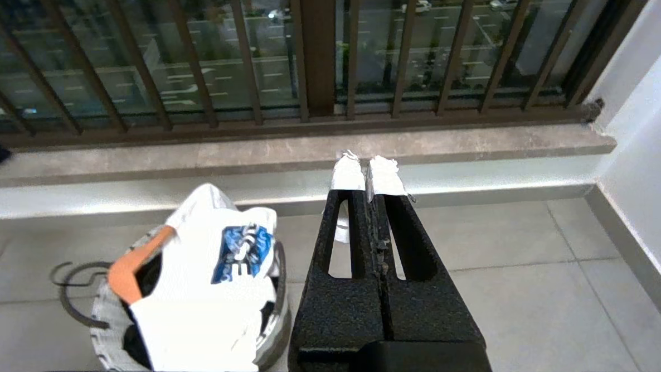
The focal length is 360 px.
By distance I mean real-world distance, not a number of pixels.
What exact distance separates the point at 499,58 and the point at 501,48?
0.025m

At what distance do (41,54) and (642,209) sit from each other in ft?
5.435

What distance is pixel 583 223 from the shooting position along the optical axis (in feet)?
3.864

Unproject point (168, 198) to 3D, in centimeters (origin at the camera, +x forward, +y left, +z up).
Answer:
(114.4, 51.5, -3.8)

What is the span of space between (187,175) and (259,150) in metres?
0.218

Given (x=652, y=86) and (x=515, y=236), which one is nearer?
(x=652, y=86)

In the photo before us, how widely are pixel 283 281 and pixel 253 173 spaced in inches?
17.39

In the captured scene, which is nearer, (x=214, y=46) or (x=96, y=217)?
(x=214, y=46)

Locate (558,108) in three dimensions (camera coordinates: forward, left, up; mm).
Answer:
(1026, -664, 225)

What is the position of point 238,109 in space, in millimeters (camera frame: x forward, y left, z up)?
(1034, 263, 222)

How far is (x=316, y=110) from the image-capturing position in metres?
1.027

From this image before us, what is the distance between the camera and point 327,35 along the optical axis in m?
0.845

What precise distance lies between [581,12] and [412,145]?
1.668ft

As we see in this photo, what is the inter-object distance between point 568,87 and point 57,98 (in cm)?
140.3

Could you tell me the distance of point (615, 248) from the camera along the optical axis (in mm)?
1121

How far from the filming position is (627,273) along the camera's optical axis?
3.525ft

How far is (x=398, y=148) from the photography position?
1027 mm

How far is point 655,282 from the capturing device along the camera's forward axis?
1.011 metres

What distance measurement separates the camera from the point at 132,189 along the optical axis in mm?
1096

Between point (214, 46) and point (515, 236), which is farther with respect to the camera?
point (515, 236)

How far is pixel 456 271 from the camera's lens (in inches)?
42.86
